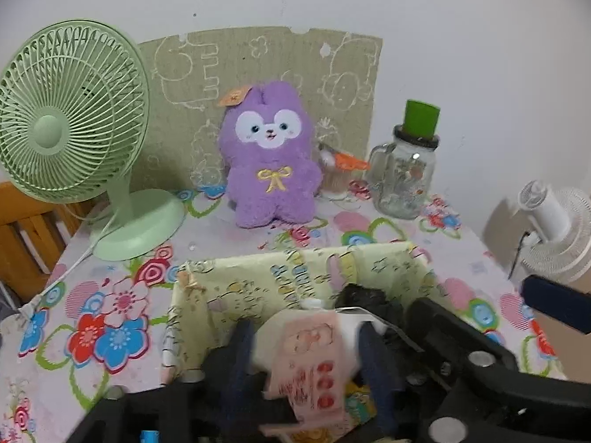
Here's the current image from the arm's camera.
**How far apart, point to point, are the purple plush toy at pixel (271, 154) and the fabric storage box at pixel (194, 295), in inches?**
9.0 in

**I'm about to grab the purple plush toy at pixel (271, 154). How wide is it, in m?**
0.129 m

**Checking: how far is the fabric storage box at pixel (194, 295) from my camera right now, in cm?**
19.2 cm

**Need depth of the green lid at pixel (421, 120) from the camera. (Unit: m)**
0.322 m

